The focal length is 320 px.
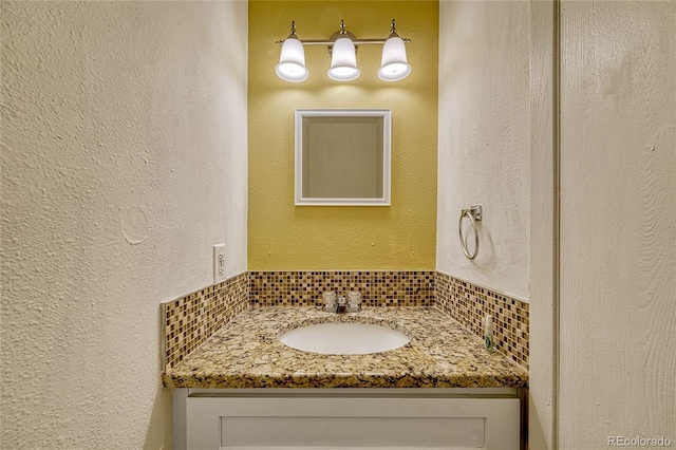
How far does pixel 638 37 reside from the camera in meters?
0.48

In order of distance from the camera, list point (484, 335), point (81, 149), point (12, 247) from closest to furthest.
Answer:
point (12, 247)
point (81, 149)
point (484, 335)

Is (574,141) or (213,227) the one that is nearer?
(574,141)

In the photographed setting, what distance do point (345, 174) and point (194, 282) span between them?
0.78m

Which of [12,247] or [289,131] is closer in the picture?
[12,247]

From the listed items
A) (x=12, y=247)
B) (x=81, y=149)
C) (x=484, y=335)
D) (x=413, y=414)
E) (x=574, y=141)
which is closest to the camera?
(x=12, y=247)

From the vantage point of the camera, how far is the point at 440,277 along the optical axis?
1.33 m

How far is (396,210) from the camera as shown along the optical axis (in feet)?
4.64

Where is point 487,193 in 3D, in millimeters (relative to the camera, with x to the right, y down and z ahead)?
(458, -96, 973)

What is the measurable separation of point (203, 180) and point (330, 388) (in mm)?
681

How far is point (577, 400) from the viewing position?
59cm

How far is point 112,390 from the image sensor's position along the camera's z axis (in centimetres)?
56

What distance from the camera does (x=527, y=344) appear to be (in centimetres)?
75

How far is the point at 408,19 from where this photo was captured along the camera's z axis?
4.69 ft

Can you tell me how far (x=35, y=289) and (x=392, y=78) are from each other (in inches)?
52.4

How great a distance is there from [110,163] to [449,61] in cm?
126

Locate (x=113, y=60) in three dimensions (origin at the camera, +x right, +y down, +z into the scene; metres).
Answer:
(-0.40, -0.30, 0.57)

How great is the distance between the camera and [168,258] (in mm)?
750

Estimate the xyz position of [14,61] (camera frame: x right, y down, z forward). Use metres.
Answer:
(-0.41, -0.21, 0.40)

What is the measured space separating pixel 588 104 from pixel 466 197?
1.86ft

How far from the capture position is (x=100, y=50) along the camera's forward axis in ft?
1.77

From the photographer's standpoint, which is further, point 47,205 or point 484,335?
point 484,335

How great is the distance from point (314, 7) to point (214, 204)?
1.03 meters
